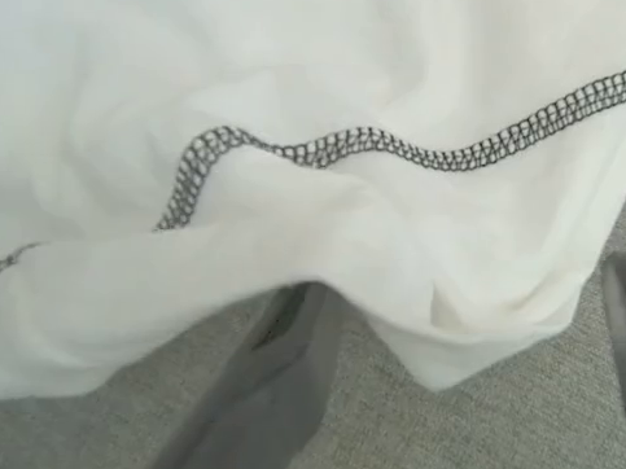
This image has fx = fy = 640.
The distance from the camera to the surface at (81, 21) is 17.4 centimetres.
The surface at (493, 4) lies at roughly 16.7 centimetres from the camera.
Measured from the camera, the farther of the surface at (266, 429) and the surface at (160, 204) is the surface at (160, 204).
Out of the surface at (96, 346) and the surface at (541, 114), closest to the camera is the surface at (96, 346).
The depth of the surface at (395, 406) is 15.8 centimetres.
